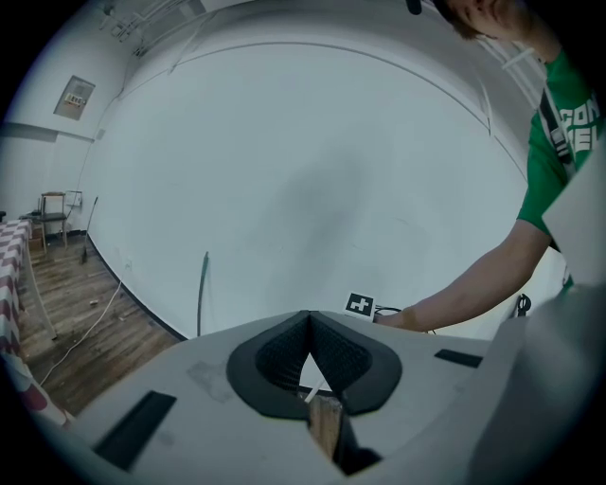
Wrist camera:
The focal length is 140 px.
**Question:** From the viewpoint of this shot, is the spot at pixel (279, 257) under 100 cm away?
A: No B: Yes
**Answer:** B: Yes

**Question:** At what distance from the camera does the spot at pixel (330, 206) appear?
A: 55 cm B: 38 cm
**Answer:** A: 55 cm

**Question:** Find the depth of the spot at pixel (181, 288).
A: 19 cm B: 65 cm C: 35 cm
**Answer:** B: 65 cm

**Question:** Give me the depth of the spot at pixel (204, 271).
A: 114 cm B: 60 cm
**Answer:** B: 60 cm

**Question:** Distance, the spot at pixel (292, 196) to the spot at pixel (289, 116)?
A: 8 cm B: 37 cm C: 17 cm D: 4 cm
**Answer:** B: 37 cm

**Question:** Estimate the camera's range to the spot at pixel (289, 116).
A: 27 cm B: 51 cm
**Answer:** B: 51 cm

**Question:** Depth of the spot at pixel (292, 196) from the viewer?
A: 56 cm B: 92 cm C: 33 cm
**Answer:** A: 56 cm

